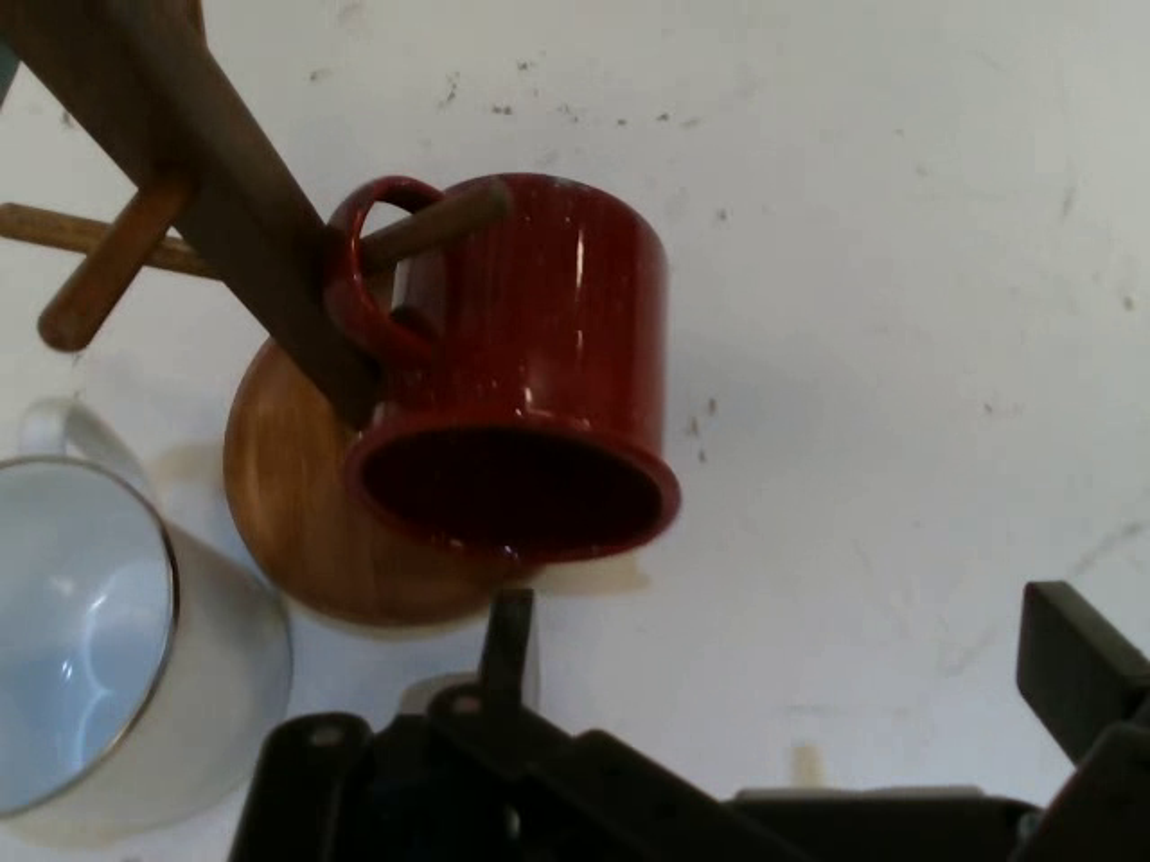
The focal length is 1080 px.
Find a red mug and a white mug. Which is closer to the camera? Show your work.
Red mug: at (557, 387), depth ≈ 28.6 cm
White mug: at (162, 713), depth ≈ 31.7 cm
Comparison: 28.6 < 31.7
Closer to the camera: red mug
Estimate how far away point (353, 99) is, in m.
0.501
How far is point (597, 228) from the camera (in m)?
0.320
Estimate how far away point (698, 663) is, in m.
0.382
